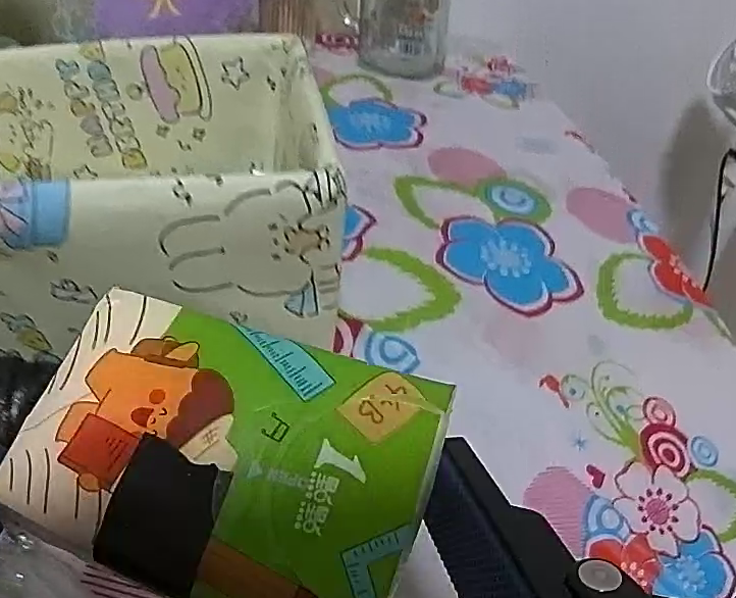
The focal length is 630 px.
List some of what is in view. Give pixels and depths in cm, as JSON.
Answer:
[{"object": "green tissue pack", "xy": [231, 481], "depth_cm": 9.7}]

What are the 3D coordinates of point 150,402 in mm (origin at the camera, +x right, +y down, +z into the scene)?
(-38, 18, 104)

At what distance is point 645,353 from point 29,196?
10.76 inches

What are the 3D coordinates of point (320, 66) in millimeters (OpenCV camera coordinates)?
(-36, -206, 533)

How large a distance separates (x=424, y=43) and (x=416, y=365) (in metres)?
0.342

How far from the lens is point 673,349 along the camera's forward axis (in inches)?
11.51

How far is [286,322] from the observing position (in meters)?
0.210

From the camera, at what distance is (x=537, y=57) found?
2.212 ft

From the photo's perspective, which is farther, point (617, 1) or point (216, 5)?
point (617, 1)

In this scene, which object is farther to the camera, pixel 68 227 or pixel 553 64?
pixel 553 64

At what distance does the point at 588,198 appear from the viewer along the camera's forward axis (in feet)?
1.311

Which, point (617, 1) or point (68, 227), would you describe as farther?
point (617, 1)

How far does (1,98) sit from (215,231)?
18.8 cm

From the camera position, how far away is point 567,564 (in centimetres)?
8.2

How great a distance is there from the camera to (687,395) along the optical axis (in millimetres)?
270

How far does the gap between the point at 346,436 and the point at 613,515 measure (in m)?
0.162

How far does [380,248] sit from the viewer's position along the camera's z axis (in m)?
0.328

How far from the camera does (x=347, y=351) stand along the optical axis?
267 millimetres
